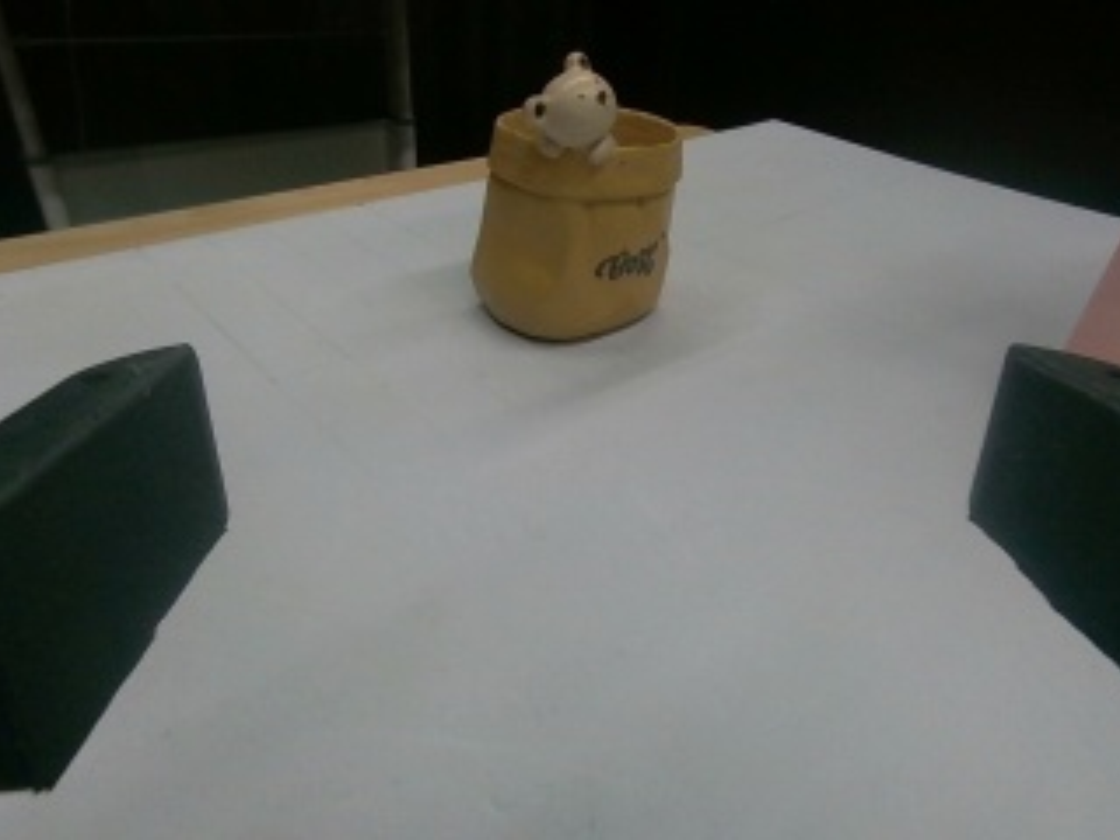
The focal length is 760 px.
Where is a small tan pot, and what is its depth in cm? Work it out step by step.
Position in the image: (572, 236)
Edges: (485, 209), (665, 236)
Span in pixels = √((665 - 485)² + (236 - 209)²) = 182 px
Physical span ≈ 7.3 cm
Depth = focal length · physical span / span in pixels = 760 · 7.3 / 182 = 30.5 cm
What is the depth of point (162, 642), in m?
0.178
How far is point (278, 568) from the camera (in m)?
0.200
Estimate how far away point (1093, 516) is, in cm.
7.6
